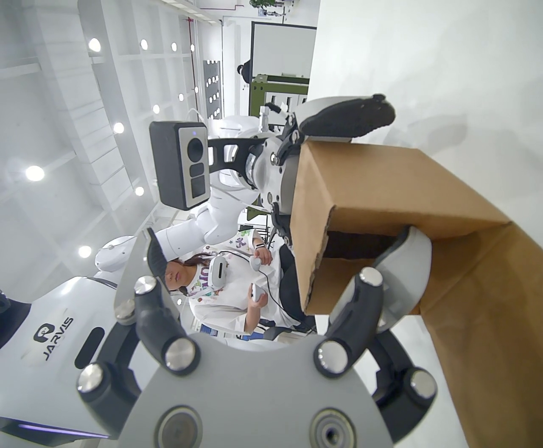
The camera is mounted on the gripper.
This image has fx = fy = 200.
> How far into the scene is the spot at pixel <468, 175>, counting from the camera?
3.7 inches, roughly.
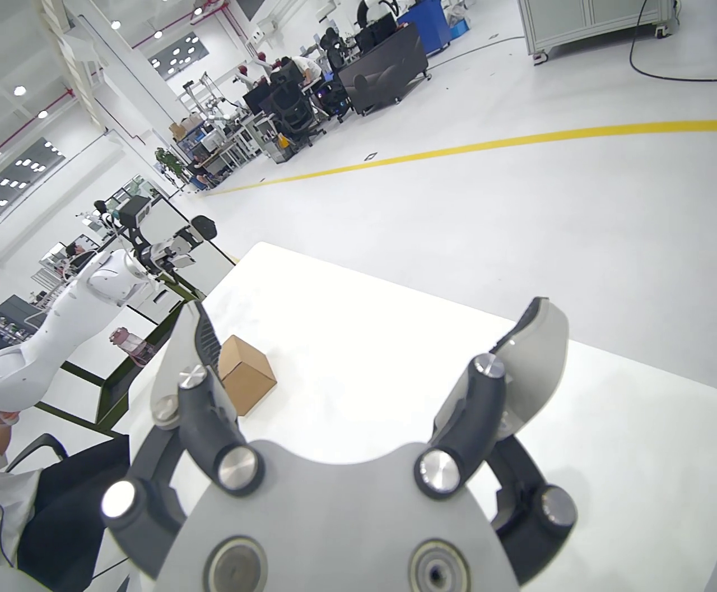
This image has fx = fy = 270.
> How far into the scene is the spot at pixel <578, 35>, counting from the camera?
74.8 inches, roughly.
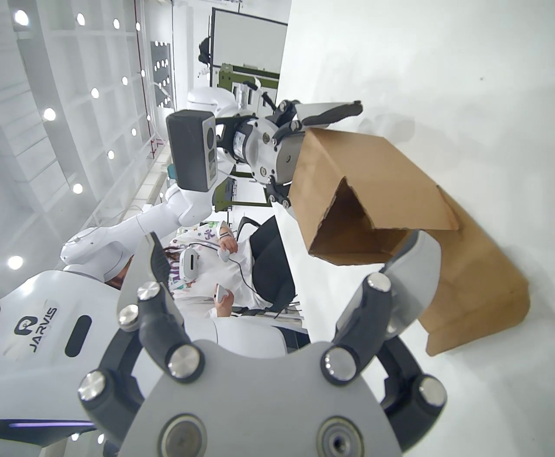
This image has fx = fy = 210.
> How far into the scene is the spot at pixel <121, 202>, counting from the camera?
210.4 inches, roughly.
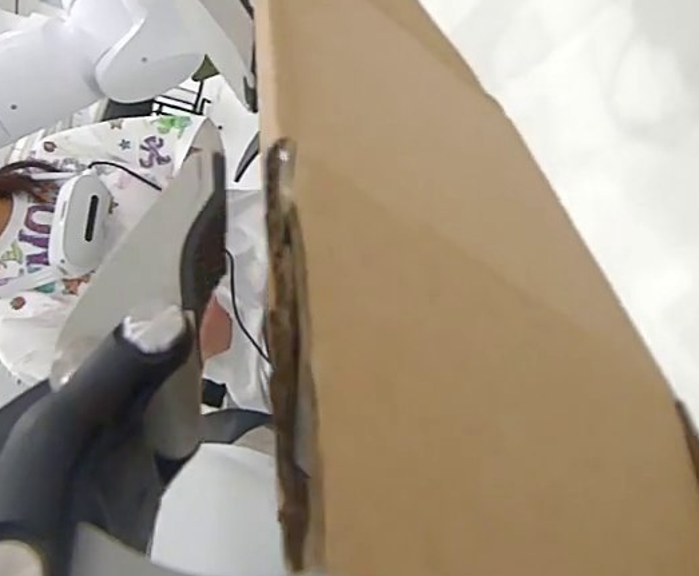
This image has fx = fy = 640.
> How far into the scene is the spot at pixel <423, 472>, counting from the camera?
2.9 inches, roughly.
